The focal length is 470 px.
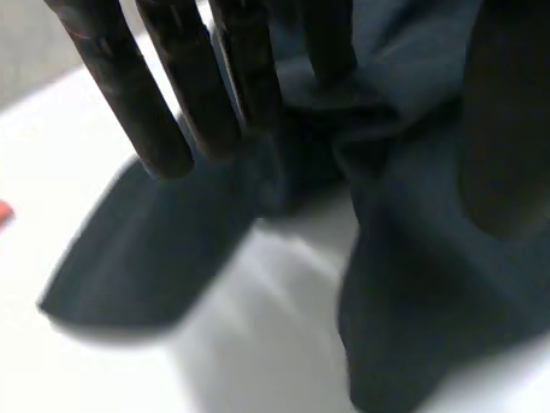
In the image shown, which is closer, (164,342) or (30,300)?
(164,342)

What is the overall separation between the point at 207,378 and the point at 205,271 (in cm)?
5.6

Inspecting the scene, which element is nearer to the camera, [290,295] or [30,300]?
[290,295]

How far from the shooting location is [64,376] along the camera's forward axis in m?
0.238

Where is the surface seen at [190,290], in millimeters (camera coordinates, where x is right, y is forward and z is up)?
(-42, 241, -42)

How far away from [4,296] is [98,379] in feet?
0.388

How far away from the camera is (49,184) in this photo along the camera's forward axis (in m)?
0.415

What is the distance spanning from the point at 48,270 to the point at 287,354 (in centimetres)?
18.5

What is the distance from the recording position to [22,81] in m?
0.701

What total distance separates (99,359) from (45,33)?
60.4cm

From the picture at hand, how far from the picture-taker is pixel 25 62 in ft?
2.275

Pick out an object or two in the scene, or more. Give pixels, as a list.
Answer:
- garment [433,306]

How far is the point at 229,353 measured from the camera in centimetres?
21.4

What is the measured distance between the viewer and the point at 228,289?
9.46 inches

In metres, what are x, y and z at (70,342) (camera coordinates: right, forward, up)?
(-0.106, 0.253, -0.071)

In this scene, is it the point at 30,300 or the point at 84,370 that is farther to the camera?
the point at 30,300

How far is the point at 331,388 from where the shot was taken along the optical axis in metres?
0.185

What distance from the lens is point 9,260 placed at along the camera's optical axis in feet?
1.108
